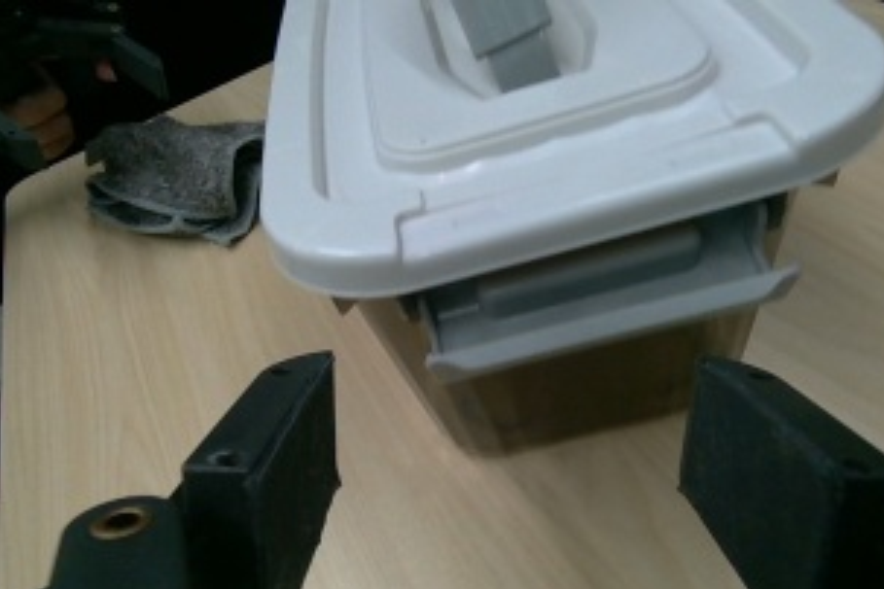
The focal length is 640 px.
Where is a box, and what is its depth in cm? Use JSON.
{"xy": [541, 158], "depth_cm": 16.6}
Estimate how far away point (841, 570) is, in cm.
6.9
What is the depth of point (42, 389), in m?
0.362
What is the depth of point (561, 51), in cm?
20.3
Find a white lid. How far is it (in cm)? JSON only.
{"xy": [442, 179], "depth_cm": 17.1}
